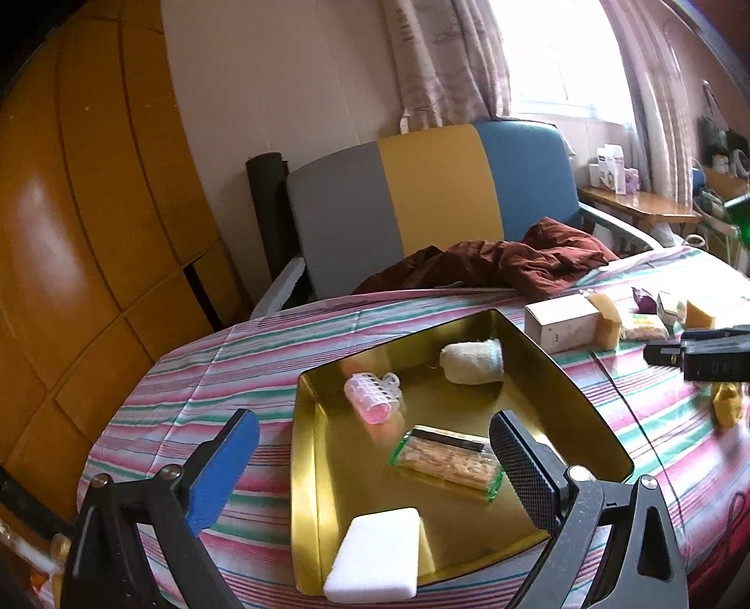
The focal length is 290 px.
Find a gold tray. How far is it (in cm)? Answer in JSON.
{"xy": [581, 398], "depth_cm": 20.9}
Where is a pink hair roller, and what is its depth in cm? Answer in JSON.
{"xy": [372, 398], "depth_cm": 31.8}
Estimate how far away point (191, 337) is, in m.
1.001
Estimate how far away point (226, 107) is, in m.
0.942
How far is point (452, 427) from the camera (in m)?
0.295
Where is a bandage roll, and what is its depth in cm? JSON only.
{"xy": [471, 360], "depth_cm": 31.3}
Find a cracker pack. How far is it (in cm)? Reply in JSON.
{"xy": [446, 461], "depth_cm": 23.8}
